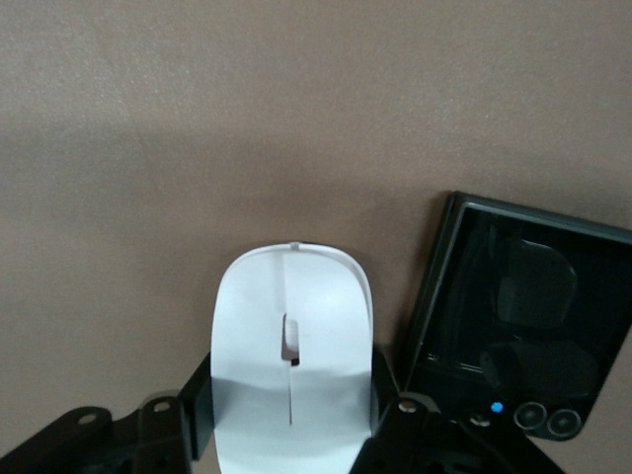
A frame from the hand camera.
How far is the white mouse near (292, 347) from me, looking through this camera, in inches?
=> 5.0
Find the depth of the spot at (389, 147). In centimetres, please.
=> 13.2
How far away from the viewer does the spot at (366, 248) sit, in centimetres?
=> 14.0
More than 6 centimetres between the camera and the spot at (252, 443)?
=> Yes.
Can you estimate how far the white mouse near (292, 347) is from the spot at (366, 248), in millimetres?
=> 44
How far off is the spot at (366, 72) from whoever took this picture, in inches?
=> 5.0
